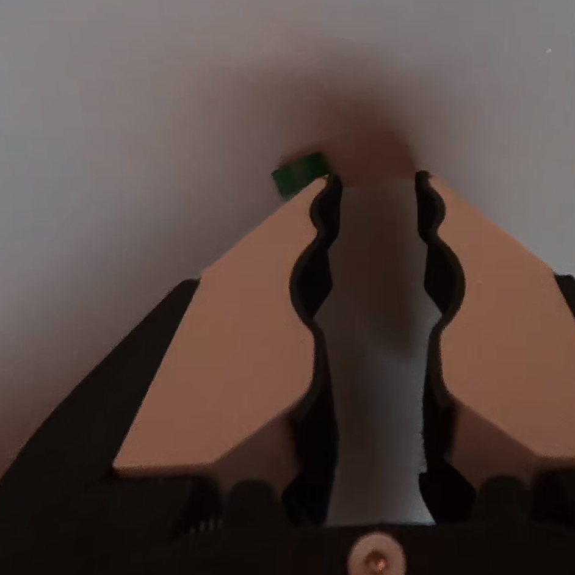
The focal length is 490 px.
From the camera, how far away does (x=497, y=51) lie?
5.83 inches

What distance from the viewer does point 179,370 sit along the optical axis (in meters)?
0.083

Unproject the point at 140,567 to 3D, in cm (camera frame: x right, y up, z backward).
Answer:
(-1.3, -2.8, -5.9)

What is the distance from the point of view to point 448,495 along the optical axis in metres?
0.145

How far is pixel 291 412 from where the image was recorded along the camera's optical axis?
0.074m

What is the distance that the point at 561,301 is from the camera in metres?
0.081

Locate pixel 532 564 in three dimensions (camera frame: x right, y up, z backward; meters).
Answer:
(0.026, -0.028, -0.050)

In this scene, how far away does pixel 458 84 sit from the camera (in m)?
0.149

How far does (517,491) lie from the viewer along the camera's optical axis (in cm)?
5.9

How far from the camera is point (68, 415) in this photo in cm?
8.0

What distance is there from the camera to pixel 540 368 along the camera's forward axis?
0.072 meters
